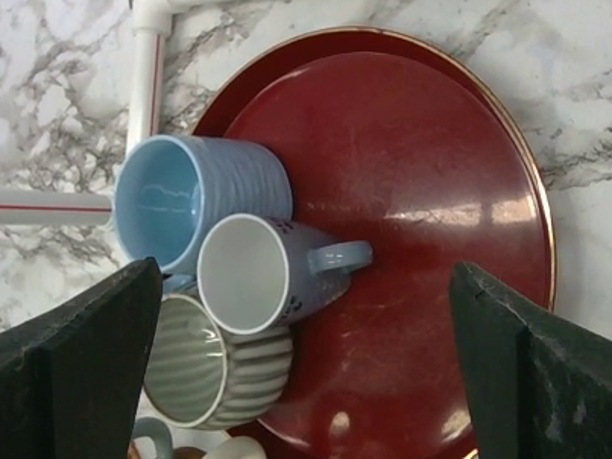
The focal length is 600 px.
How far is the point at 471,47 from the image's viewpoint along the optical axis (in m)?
0.361

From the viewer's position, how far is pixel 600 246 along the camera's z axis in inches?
12.53

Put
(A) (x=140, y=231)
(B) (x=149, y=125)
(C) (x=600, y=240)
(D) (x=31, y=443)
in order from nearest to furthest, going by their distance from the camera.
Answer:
(D) (x=31, y=443) → (C) (x=600, y=240) → (A) (x=140, y=231) → (B) (x=149, y=125)

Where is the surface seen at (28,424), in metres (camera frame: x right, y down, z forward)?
(-0.040, 0.028, 0.087)

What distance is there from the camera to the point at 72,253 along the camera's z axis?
0.596m

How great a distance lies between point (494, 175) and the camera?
349 millimetres

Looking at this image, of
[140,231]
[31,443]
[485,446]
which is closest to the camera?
[31,443]

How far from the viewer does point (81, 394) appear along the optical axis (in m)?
0.105

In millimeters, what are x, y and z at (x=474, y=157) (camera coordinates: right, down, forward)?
(102, -44, 356)

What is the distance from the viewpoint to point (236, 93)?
17.69 inches

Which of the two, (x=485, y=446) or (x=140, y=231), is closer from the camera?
(x=485, y=446)

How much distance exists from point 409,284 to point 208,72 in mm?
247

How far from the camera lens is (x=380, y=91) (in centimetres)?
39.4

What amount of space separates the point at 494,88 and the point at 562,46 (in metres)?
0.045

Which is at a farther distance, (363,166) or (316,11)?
(316,11)

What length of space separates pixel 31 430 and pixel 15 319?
0.629m

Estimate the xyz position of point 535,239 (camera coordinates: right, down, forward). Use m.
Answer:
(0.131, 0.006, 0.335)

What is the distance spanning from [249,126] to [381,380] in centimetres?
21.1

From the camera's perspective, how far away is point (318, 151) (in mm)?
422

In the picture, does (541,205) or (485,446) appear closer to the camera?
(485,446)

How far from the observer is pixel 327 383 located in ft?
1.366

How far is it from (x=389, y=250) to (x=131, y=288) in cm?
27.5

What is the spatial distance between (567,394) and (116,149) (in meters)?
0.536
